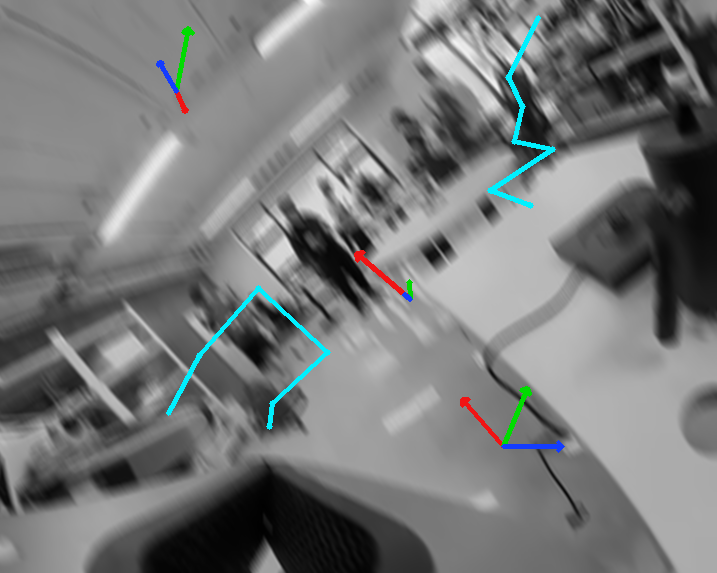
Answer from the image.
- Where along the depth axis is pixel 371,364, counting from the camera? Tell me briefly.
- About 2.49 meters from the camera.
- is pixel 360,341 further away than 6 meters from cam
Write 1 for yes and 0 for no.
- 0
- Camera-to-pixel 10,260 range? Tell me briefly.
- The camera is 1.25 meters from pixel 10,260.
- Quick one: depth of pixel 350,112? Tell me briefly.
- Around 5.27 meters.
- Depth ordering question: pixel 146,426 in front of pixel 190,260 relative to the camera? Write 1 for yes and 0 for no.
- 1
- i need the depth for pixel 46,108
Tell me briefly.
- Estimated at 0.94 meters.
